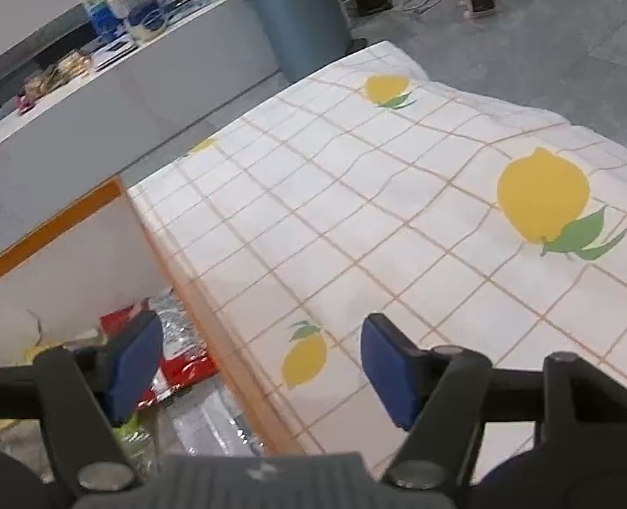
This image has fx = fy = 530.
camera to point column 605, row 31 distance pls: Its depth is about 1.17 m.
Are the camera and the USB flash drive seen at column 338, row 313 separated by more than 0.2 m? I can't spot any USB flash drive.
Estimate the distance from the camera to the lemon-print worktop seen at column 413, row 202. Approximately 0.39 m.
